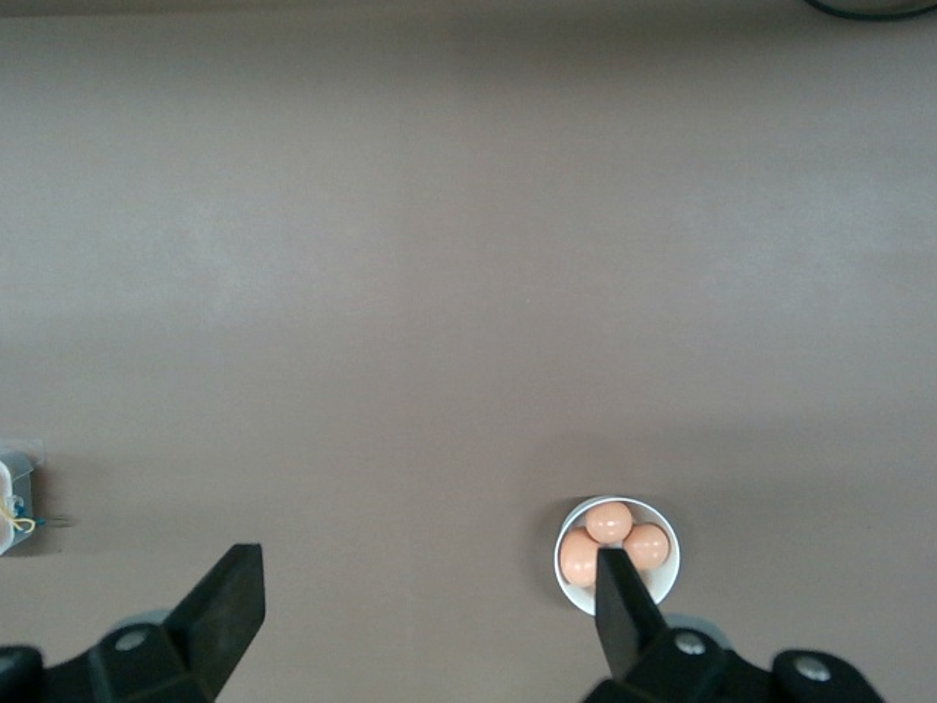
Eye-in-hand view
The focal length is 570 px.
* **axial distance tip to the white bowl at (x=659, y=579):** 0.35 m.
* **the white bowl at (x=659, y=579) height off gripper centerline, wrist view:** 0.20 m down.
* **lateral correction for the egg at (x=609, y=520):** 0.14 m to the right.
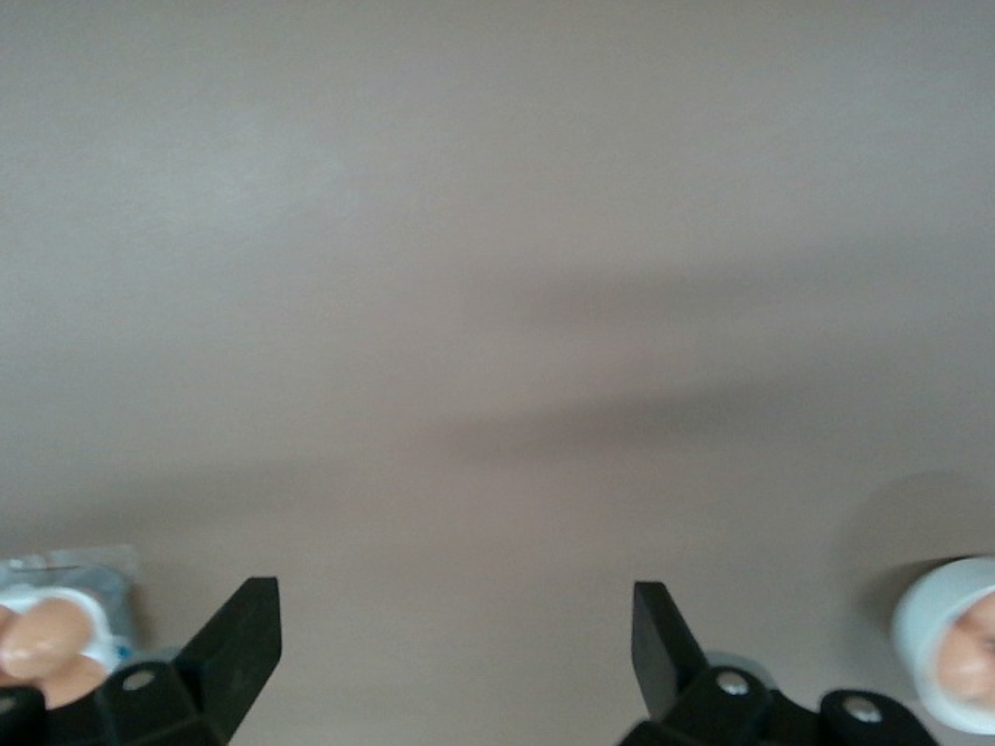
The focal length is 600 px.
* **axial distance tip to the egg at (x=53, y=630):** 0.19 m.
* **the egg at (x=53, y=630) height off gripper centerline, wrist view:** 0.12 m down.
* **lateral correction for the egg at (x=53, y=630):** 0.26 m to the left.
